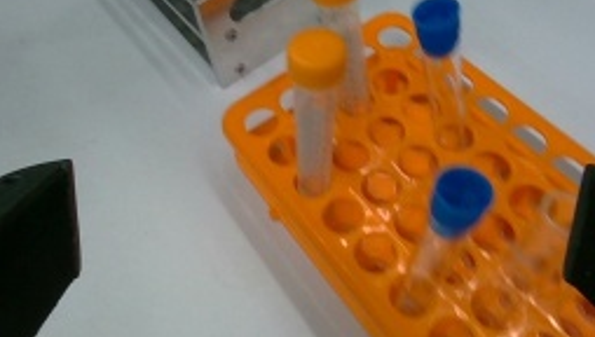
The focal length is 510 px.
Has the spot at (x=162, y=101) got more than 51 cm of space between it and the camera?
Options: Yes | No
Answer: No
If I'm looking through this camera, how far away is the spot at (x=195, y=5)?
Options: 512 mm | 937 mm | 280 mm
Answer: 280 mm
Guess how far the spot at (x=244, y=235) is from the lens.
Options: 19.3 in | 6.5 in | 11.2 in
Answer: 11.2 in
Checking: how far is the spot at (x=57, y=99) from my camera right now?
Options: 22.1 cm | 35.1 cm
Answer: 35.1 cm
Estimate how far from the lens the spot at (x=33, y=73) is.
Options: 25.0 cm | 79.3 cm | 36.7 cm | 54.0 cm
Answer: 36.7 cm
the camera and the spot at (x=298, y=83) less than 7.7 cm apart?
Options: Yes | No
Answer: No
